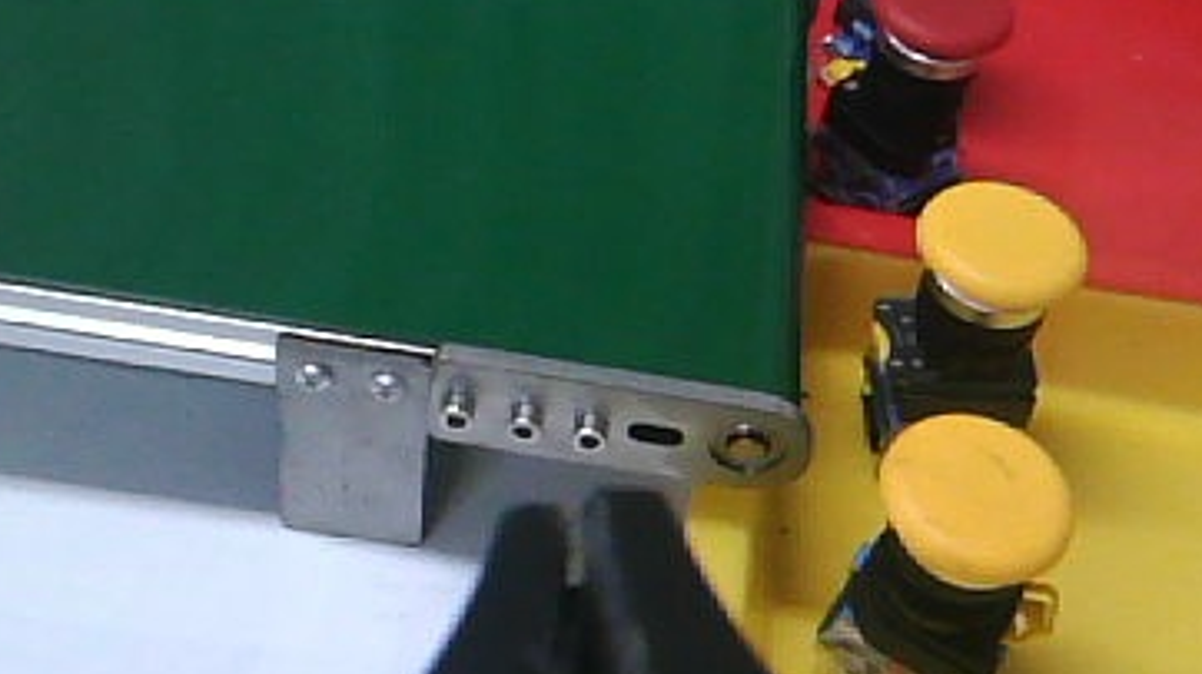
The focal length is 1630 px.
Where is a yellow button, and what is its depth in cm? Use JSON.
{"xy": [977, 503], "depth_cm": 31.8}
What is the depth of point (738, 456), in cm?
34.4
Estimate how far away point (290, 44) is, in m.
0.40
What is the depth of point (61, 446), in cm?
39.9
